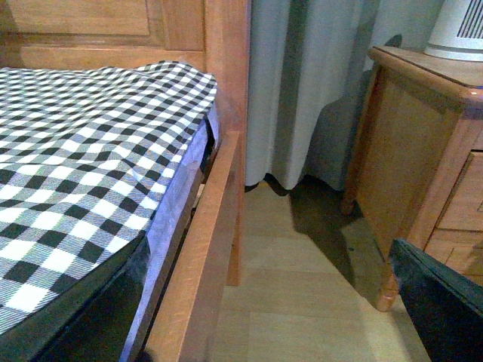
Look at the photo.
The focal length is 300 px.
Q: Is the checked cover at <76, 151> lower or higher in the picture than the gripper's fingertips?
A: Higher
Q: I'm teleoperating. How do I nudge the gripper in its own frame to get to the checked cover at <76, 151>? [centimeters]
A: left by 13.5, down by 2.3, forward by 13.5
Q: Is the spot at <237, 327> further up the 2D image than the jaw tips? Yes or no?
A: No
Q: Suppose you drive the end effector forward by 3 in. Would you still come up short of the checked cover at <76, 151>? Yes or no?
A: Yes
